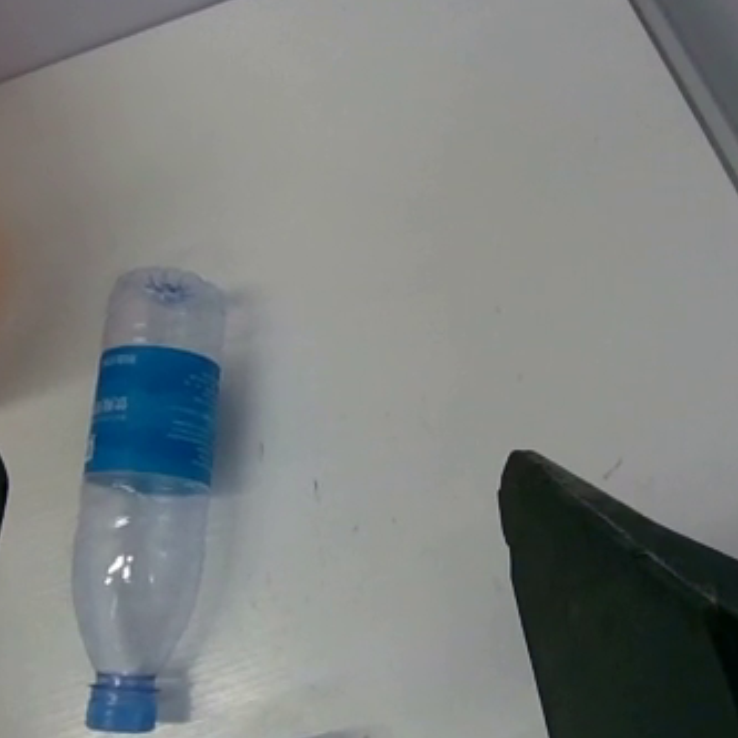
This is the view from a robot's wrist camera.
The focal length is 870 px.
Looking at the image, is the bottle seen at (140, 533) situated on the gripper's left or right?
Left.
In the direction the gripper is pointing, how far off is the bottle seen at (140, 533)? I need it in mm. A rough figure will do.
117mm.
